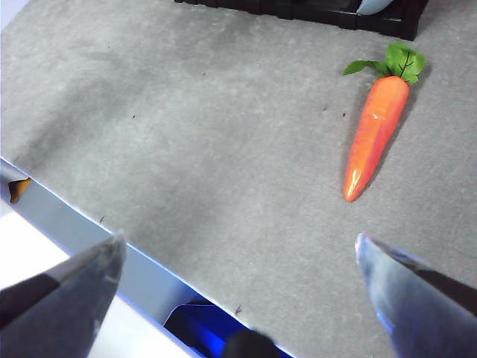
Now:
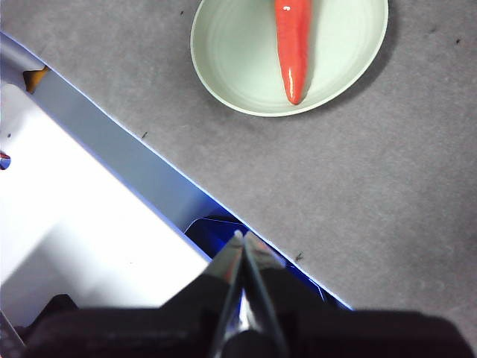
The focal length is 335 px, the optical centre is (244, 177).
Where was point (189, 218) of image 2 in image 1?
[171, 308]
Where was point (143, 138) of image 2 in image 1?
[101, 222]
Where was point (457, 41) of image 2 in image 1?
[344, 114]
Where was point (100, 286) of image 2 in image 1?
out of view
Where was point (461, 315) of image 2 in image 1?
[381, 342]
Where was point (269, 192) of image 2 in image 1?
[209, 254]
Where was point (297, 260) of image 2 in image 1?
[236, 313]
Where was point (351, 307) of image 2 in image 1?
[287, 351]
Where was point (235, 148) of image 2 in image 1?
[180, 220]
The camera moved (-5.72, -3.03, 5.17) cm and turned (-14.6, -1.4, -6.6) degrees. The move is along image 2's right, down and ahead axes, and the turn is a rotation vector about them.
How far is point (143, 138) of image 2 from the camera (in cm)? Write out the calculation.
In image 1: (101, 222)
Lens distortion: small
Corrected for the turn = (101, 222) rotated by (14.6, 1.4, 6.6) degrees = (111, 120)
Parallax in x = 111 - 143 = -32 px
Pixels from centre = 111 - 244 = -133 px
Depth = (focal length × move right - pixels from centre × move ahead) / parallax = (335 × (-5.72) - (-133) × 5.17) / (-32) = (-1916.2 - (-687.61)) / (-32) = -1228.59 / (-32) = 38.4 cm
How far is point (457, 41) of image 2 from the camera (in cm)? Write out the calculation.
In image 1: (344, 114)
Lens distortion: small
Corrected for the turn = (344, 114) rotated by (14.6, 1.4, 6.6) degrees = (374, 32)
Parallax in x = 374 - 457 = -83 px
Pixels from centre = 374 - 244 = 130 px
Depth = (focal length × move right - pixels from centre × move ahead) / parallax = (335 × (-5.72) - 130 × 5.17) / (-83) = (-1916.2 - 672.1) / (-83) = -2588.3 / (-83) = 31.2 cm
